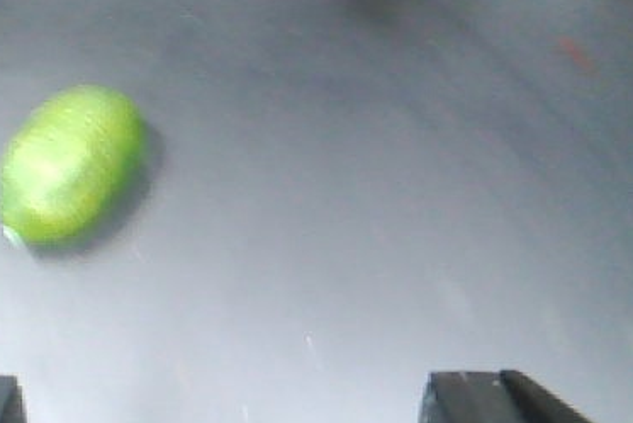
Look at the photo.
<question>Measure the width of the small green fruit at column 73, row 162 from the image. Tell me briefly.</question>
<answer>Probably around 2.2 inches.</answer>
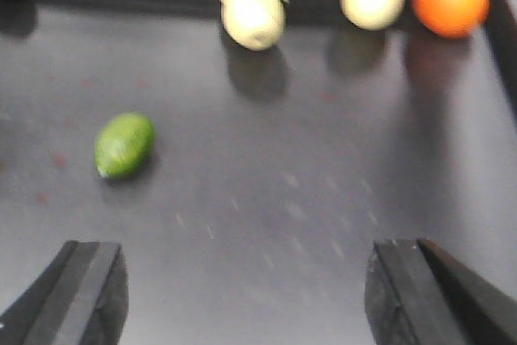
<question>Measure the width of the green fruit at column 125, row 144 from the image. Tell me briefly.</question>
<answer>Probably around 2.3 inches.</answer>
